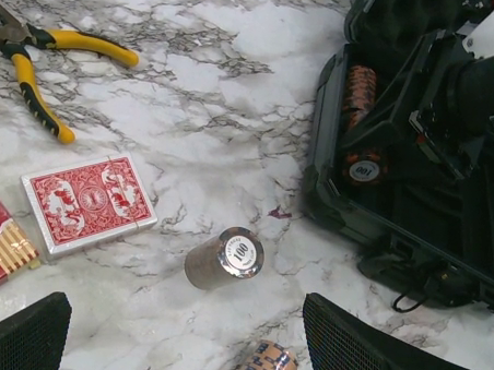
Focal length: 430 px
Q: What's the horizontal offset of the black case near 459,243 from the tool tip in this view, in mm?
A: Estimate: 292 mm to the right.
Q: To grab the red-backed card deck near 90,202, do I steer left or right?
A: Should be left.
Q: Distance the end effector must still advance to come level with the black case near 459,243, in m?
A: 0.228 m along the approach axis.
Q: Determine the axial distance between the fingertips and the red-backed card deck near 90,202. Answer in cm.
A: Estimated 16.1 cm.
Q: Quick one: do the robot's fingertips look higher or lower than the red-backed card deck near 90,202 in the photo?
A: In the photo, the robot's fingertips appear lower than the red-backed card deck near 90,202.
